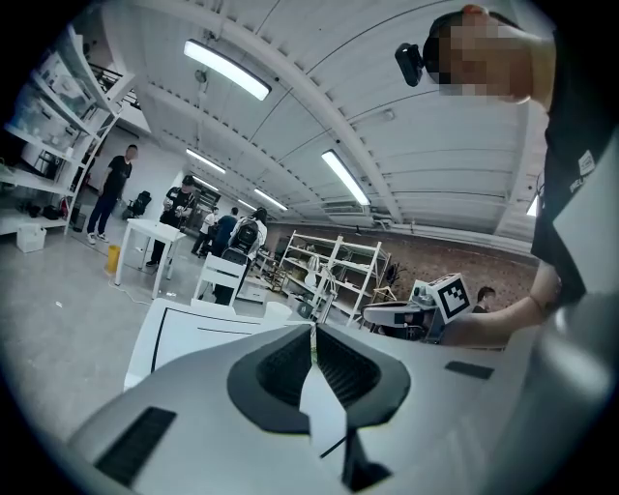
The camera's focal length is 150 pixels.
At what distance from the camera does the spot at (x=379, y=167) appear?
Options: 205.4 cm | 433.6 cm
205.4 cm
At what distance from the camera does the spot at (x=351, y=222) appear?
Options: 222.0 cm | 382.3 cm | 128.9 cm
382.3 cm
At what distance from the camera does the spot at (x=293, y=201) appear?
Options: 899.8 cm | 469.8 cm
469.8 cm
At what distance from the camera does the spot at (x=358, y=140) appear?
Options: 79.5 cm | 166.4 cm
166.4 cm
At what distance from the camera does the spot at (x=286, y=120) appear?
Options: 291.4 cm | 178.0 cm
178.0 cm
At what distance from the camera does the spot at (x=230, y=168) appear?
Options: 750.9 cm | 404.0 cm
404.0 cm
